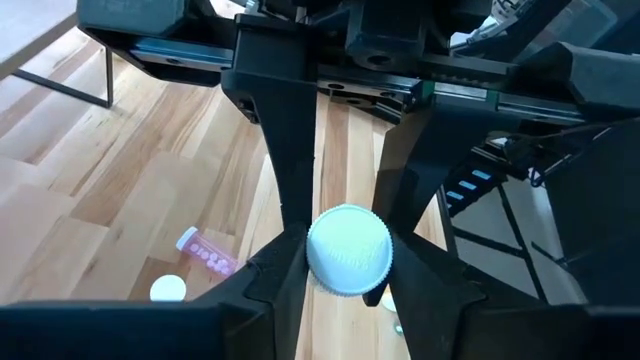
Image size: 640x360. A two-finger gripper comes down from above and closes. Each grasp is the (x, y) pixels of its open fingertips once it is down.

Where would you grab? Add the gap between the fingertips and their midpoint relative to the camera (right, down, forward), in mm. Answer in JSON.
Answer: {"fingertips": [[168, 237], [244, 273]], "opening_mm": 88, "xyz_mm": [-123, 78, 345]}

